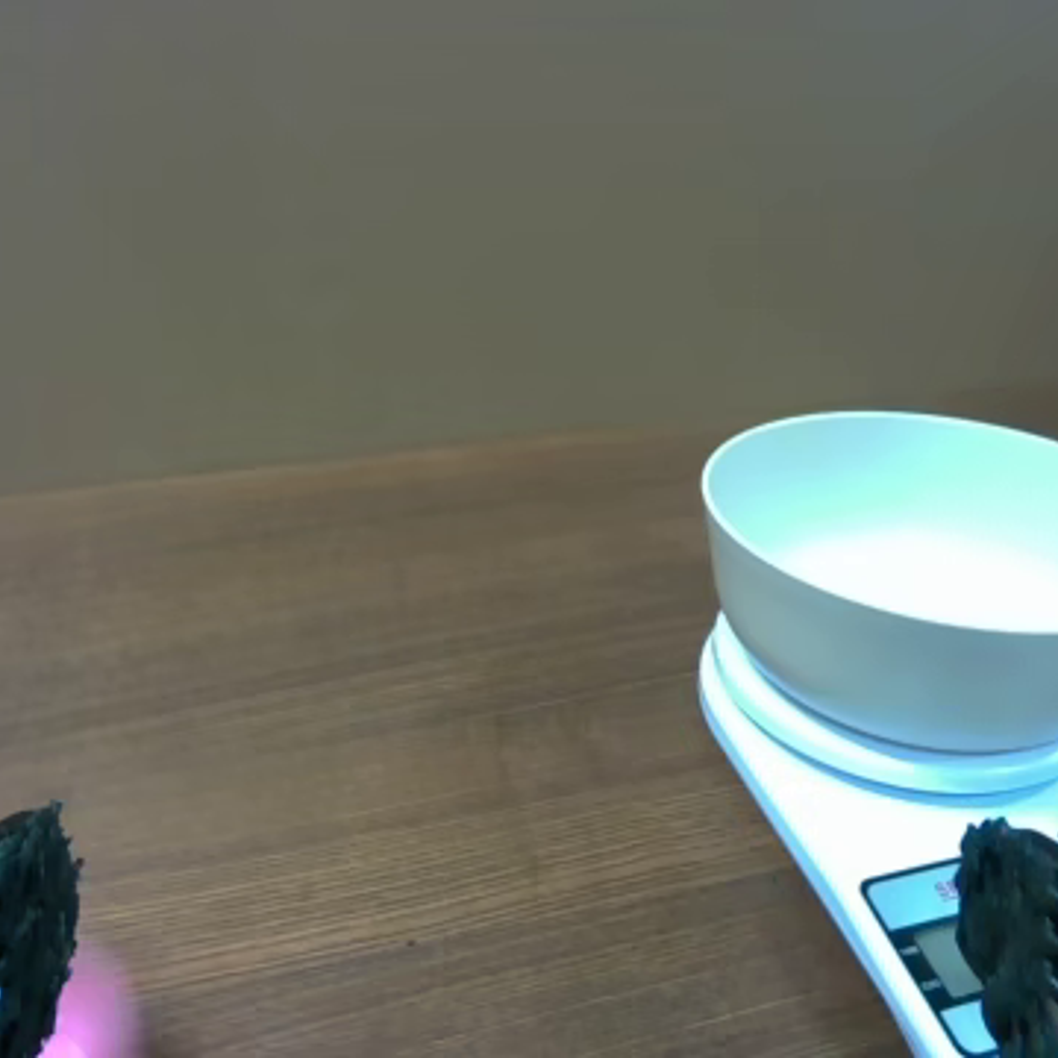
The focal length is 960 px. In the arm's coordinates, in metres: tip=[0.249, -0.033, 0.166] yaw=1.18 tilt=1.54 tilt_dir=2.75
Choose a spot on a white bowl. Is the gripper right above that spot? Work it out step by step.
White bowl: at (965, 574)
Spot straight below the gripper: below the image
Gap right in the image ≈ 0.175 m
Gap up in the image ≈ 0.274 m
Image right, in the arm's axes = (cos(yaw), sin(yaw)) = (cos(1.18), sin(1.18)) = (0.381, 0.925)
Image up, in the arm's axes = (-sin(yaw), cos(yaw)) = (-0.925, 0.381)
Move = gap right × image right + gap up × image up = 0.175 × (0.381, 0.925) + 0.274 × (-0.925, 0.381) = (-0.187, 0.266) m
New position = tip + move = (0.249, -0.033) + (-0.187, 0.266) = (0.062, 0.233) m
Length of the move = √((-0.187)² + 0.266²) = 0.325 m
Lined up (within 0.02 m)? 0.325 ≥ 0.02, so no
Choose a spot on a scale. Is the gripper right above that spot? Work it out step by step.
Scale: at (874, 803)
Spot straight below the gripper: below the image
Gap right in the image ≈ 0.108 m
Gap up in the image ≈ 0.167 m
Image right, in the arm's axes = (cos(yaw), sin(yaw)) = (cos(1.18), sin(1.18)) = (0.381, 0.925)
Image up, in the arm's axes = (-sin(yaw), cos(yaw)) = (-0.925, 0.381)
Move = gap right × image right + gap up × image up = 0.108 × (0.381, 0.925) + 0.167 × (-0.925, 0.381) = (-0.113, 0.164) m
New position = tip + move = (0.249, -0.033) + (-0.113, 0.164) = (0.136, 0.131) m
Length of the move = √((-0.113)² + 0.164²) = 0.199 m
Lined up (within 0.02 m)? 0.199 ≥ 0.02, so no
